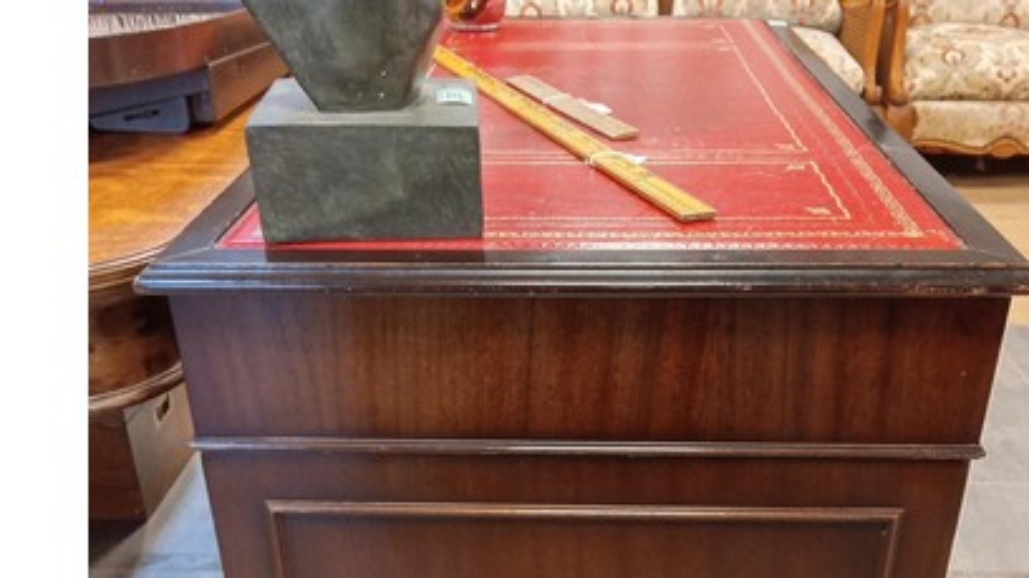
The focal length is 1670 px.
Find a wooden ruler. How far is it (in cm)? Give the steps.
Pixel: (581, 142)
Endpoints: (437, 51), (704, 220)
Span in pixels = sqrt((704 - 437)**2 + (220 - 51)**2) = 316 px
True span ~ 29.2 cm
Distance from the camera = focal length * true span / span in pixels = 1670 * 29.2 / 316 = 154.3 cm
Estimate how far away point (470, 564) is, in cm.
152.1
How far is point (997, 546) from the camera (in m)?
2.517
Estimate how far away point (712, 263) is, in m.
1.358
